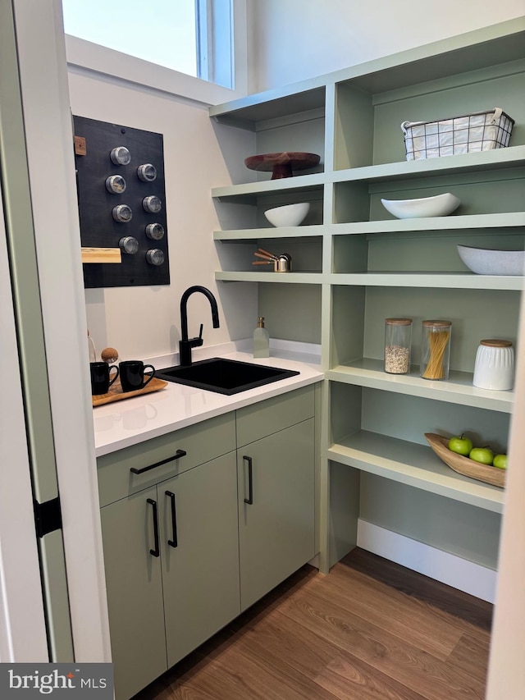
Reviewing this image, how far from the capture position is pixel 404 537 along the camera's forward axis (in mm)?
2357

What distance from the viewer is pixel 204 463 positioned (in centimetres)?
171

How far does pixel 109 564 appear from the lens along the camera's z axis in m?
1.44

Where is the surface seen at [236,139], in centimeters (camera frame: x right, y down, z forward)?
(-13, -106, 252)

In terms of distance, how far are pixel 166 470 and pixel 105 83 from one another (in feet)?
4.91

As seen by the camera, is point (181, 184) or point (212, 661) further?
point (181, 184)

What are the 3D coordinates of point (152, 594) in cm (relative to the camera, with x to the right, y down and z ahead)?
(-35, 76, 157)

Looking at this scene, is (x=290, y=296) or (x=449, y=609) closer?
(x=449, y=609)

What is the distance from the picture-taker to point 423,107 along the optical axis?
6.67ft

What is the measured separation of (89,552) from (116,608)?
1.80ft

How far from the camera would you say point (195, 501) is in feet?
5.52

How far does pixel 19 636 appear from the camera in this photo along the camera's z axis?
0.95 metres

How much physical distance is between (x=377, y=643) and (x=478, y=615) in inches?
18.3

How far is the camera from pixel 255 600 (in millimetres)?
1990

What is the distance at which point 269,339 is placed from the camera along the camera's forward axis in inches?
104

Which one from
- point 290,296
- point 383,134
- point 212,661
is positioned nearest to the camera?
point 212,661

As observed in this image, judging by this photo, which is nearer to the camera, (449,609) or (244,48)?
(449,609)

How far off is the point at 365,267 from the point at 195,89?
111cm

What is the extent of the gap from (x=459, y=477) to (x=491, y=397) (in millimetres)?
379

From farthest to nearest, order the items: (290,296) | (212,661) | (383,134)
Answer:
(290,296)
(383,134)
(212,661)

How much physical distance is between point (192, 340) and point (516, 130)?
152cm

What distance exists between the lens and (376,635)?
1945 mm

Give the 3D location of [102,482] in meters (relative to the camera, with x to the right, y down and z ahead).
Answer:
(-0.45, 0.37, 1.41)
